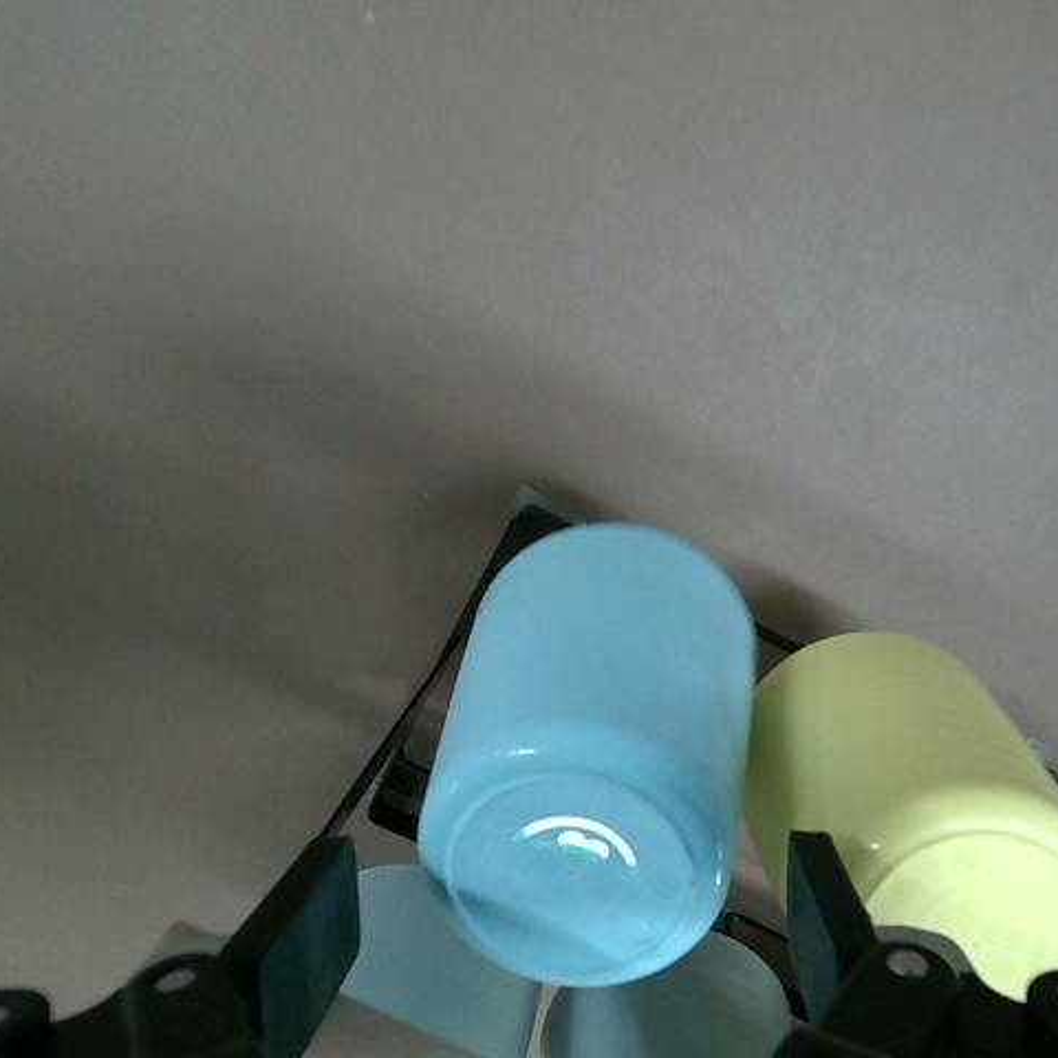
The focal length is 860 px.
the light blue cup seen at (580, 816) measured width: 5.9 centimeters
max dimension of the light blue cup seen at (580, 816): 9.9 centimeters
